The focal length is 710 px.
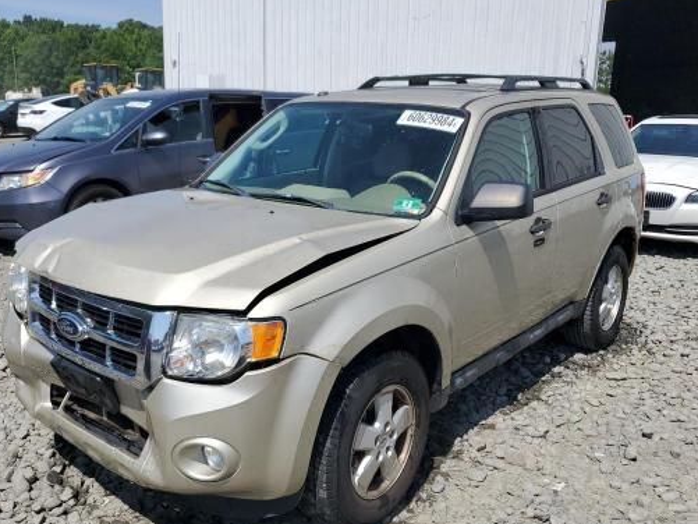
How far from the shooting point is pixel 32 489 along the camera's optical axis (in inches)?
127

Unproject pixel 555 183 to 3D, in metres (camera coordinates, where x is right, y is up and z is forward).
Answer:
(1.20, 0.46, 4.18)

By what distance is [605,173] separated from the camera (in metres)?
4.76

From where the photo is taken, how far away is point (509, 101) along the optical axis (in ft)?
12.9

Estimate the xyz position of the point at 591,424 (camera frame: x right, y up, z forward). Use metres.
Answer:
(1.39, -0.93, 4.11)

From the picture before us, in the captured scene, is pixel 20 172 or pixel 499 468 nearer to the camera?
pixel 499 468

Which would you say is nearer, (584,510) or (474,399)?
(584,510)

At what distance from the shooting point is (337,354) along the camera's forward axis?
2564mm

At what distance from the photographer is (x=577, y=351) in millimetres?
5219

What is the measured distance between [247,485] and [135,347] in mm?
629

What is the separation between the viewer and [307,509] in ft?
9.13

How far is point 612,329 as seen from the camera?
5.28m

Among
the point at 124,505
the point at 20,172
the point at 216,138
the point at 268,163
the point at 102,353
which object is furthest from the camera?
the point at 216,138

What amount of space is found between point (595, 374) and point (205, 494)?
319 cm

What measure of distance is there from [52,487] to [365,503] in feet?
4.89

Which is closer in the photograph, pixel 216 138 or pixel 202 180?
pixel 202 180

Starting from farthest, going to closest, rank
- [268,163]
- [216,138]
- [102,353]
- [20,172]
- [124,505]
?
[216,138], [20,172], [268,163], [124,505], [102,353]

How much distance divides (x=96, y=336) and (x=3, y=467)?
1302mm

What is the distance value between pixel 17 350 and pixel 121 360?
0.73 m

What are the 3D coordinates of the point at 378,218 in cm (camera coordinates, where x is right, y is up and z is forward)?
(13, 20, 320)

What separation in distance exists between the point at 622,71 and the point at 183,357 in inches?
1410

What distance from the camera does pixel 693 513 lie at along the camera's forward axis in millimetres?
3258

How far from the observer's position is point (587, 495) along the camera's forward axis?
3375 millimetres
